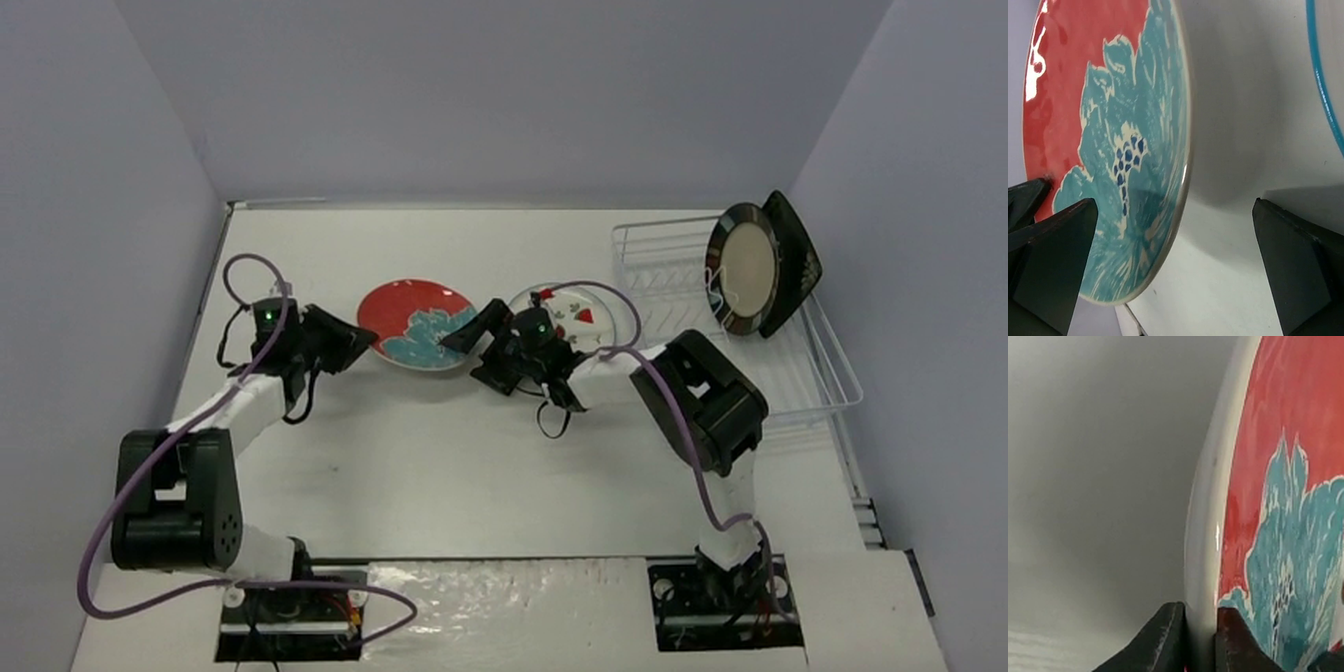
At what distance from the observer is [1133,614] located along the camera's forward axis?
9.69 inches

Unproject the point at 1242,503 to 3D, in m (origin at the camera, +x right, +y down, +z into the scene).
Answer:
(0.023, 0.000, 0.183)

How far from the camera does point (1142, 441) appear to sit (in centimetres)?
22.9

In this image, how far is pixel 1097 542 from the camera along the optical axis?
0.22 metres

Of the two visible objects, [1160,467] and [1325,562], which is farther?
[1325,562]

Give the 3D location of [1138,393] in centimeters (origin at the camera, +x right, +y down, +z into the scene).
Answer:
(-1.5, -4.4, 22.3)

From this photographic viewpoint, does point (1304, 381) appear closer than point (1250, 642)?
No

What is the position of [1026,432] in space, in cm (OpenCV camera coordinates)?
(-5.0, -2.4, 18.9)

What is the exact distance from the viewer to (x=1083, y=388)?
20.3 centimetres

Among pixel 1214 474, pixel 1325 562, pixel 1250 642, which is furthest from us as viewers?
pixel 1325 562

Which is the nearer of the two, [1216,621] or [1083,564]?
[1216,621]

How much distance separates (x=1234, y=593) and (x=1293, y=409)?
0.08m

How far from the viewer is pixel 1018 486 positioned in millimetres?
191

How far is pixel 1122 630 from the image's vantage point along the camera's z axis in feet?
0.80

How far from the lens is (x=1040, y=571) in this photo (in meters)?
0.20

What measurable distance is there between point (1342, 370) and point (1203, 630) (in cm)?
16.4

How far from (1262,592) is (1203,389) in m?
0.10

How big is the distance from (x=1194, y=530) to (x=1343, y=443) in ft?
0.52

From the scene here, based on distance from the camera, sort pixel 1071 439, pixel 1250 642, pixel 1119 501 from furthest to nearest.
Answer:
pixel 1119 501, pixel 1071 439, pixel 1250 642

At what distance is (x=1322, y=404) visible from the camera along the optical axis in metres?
0.24

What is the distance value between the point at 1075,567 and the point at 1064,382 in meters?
0.07

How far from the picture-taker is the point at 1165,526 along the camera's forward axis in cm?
25.1

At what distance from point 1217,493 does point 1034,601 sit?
107mm
